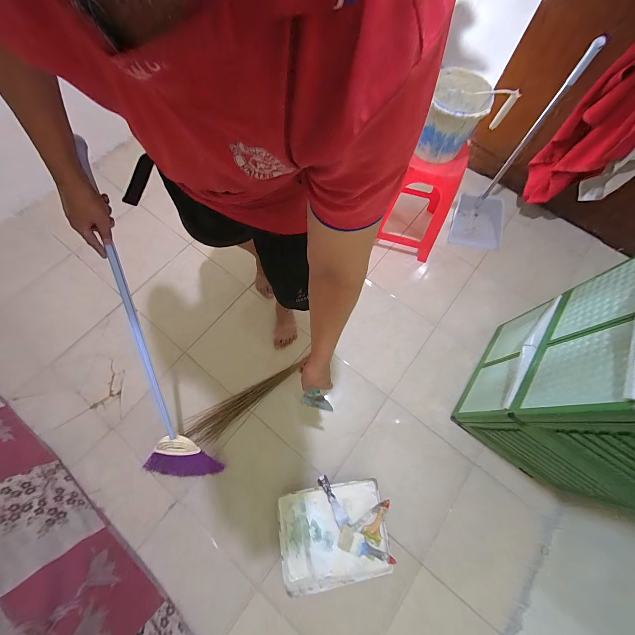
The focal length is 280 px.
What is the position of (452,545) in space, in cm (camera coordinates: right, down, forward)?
(48.8, 82.4, 101.8)

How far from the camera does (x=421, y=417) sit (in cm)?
117.5

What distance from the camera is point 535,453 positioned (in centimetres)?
89.3

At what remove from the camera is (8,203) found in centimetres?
147.2

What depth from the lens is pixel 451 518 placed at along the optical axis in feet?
3.38

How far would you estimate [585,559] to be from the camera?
900 mm

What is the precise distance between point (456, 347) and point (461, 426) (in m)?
0.35

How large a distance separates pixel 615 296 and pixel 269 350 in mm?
1107

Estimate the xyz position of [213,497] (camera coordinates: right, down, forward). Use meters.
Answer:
(-0.383, 0.661, 1.036)

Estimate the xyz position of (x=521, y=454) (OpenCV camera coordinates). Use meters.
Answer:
(0.692, 0.463, 0.957)

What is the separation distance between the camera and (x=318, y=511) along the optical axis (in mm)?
996

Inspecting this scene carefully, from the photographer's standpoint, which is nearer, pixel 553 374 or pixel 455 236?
pixel 553 374

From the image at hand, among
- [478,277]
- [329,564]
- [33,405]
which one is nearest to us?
[329,564]

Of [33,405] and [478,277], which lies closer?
[33,405]

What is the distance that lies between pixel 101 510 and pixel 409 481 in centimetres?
109.4

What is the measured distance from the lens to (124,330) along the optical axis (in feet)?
4.05

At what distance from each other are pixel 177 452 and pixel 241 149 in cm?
101.8

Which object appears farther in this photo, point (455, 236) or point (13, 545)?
point (455, 236)

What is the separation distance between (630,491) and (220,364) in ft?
4.36

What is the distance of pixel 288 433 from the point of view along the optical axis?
3.672ft

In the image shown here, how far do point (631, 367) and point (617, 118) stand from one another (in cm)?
116.1

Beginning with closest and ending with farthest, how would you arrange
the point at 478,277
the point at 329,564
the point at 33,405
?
the point at 329,564
the point at 33,405
the point at 478,277

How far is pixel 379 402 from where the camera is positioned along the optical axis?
3.812ft
